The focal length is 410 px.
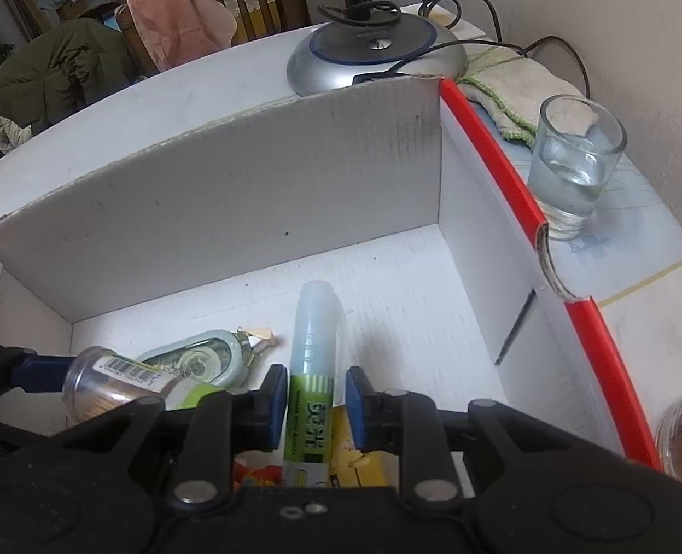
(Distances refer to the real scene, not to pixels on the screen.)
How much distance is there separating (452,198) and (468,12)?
0.445m

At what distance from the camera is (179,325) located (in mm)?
241

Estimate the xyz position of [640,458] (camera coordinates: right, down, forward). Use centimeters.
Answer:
(8.1, 4.8, 7.9)

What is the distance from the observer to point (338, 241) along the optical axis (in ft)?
0.813

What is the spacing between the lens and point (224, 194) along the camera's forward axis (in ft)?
0.655

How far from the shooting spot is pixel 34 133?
0.954 metres

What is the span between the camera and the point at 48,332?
22.3 cm

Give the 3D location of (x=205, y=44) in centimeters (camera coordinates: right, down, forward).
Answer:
(-33.2, -58.8, 86.6)

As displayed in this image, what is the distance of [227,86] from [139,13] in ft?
2.145

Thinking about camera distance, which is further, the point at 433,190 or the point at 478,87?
the point at 478,87

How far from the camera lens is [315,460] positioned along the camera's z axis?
0.125 m

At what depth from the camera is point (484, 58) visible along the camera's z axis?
1.131 ft

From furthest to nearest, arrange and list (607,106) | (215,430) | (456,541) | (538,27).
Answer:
(538,27) > (607,106) > (215,430) > (456,541)

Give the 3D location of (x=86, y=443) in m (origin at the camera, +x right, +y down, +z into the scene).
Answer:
(-0.050, 0.033, 0.064)

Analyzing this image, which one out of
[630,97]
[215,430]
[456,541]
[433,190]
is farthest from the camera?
[630,97]

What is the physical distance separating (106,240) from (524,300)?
21.1 cm

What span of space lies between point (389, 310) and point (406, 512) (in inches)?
6.91

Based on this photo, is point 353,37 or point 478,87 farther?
point 353,37

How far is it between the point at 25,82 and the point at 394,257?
4.157 feet

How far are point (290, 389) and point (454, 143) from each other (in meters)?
0.127

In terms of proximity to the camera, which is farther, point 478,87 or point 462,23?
point 462,23

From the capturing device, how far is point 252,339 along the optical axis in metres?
0.217

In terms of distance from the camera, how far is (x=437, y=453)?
69mm
